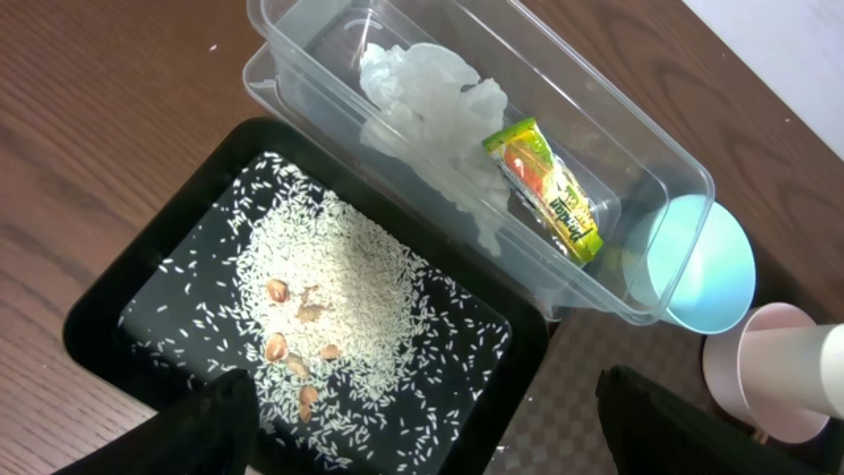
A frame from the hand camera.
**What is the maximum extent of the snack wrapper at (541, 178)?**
134 millimeters

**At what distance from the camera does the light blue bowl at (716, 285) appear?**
397 millimeters

